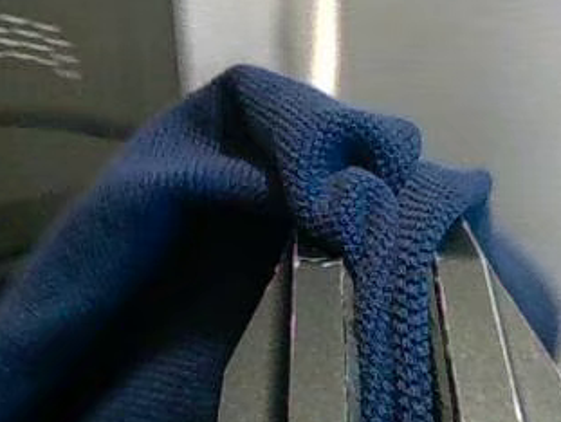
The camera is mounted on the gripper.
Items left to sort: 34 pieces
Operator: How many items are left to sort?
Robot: There are 34 pieces left to sort.
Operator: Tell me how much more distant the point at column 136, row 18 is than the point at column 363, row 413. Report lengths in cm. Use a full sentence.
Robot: The difference in camera distance, the point at column 136, row 18 minus the point at column 363, row 413, is 39.2 cm.
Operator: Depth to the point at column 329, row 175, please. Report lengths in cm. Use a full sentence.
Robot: From the lens, the point at column 329, row 175 is about 9.0 cm away.
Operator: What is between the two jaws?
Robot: Knitted fabric
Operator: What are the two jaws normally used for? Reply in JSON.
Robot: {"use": "gripping and holding objects"}
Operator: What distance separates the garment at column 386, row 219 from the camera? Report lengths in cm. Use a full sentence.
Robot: The garment at column 386, row 219 appears at a camera distance of 8.4 cm.
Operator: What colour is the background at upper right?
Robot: Silvery grey
